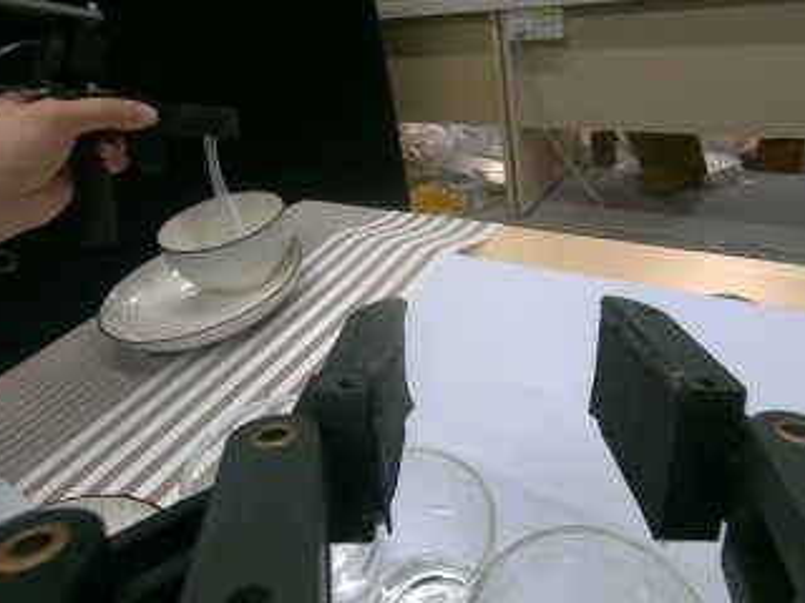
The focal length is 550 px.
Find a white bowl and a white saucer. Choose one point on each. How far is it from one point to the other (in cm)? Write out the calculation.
White bowl: pixel (240, 219), depth ≈ 53.0 cm
White saucer: pixel (162, 315), depth ≈ 50.3 cm
Difference across the image ≈ 11.1 cm
Depth difference = 53.0 − 50.3 = 2.7 cm
Distance = √(difference across the image² + depth difference²) = √(11.1² + 2.7²) = 11.4 cm
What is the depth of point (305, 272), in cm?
53.7
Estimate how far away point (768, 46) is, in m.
1.339
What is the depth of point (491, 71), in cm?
174.9
